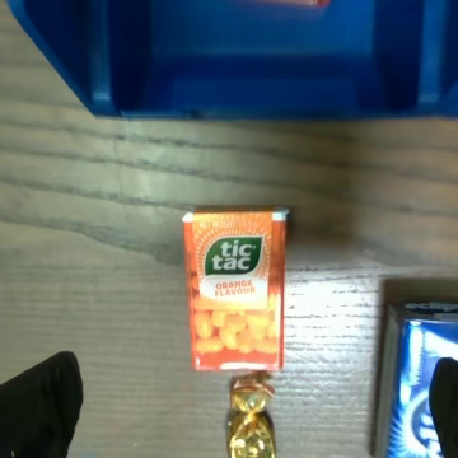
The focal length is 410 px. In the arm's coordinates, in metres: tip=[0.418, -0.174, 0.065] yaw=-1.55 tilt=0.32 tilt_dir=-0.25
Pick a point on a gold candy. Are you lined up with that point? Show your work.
Gold candy: at (252, 426)
Spot straight below the gripper: (244, 299)
Gap right in the image: about 0.004 m
Gap up in the image: about -0.057 m
Image right, in the arm's axes = (cos(yaw), sin(yaw)) = (cos(-1.55), sin(-1.55)) = (0.021, -1.000)
Image up, in the arm's axes = (-sin(yaw), cos(yaw)) = (1.000, 0.021)
Move = gap right * image right + gap up * image up = 0.004 * (0.021, -1.000) + (-0.057) * (1.000, 0.021) = (-0.057, -0.005) m
Target = tip + move = (0.418, -0.174) + (-0.057, -0.005) = (0.361, -0.179) m
Length of the move = sqrt((-0.057)^2 + (-0.005)^2) = 0.057 m
Lined up (within 0.02 m)? 0.057 >= 0.02, so no
